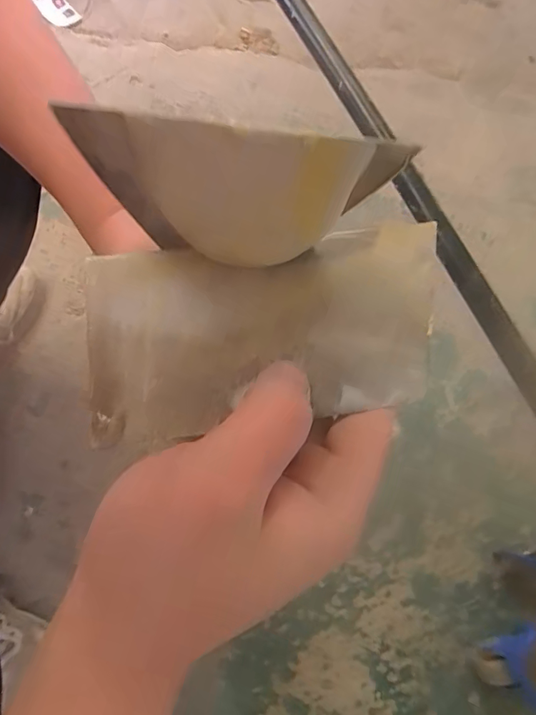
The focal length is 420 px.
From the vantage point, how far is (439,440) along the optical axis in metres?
0.676

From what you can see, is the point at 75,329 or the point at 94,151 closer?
the point at 94,151

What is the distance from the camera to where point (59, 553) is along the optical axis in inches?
24.07

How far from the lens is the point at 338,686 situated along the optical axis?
22.43 inches

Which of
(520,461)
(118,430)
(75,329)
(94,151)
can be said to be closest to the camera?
(94,151)

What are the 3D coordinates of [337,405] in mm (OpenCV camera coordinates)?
(25, 17, 159)

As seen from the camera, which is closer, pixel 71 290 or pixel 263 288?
pixel 263 288

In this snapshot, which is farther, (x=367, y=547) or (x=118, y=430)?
(x=367, y=547)

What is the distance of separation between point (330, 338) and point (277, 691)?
23.25 inches

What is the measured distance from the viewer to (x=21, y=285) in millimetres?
685

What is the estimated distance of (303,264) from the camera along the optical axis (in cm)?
17.3

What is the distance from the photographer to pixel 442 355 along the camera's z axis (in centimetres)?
72.0

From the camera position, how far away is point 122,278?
0.537 ft

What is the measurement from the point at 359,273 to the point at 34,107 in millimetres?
264

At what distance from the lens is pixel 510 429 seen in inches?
26.58

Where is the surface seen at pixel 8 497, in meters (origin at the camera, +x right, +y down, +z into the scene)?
(-0.388, 0.206, 0.634)

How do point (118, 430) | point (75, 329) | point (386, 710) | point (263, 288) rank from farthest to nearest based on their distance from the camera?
point (75, 329) → point (386, 710) → point (263, 288) → point (118, 430)

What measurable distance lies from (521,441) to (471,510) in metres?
0.135

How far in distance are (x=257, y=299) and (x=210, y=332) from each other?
23 millimetres

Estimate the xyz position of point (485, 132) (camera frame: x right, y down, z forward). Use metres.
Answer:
(0.495, -0.517, 0.950)

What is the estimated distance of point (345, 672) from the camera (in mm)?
575

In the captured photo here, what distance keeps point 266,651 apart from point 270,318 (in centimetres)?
57.6

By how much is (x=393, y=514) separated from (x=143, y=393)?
577mm
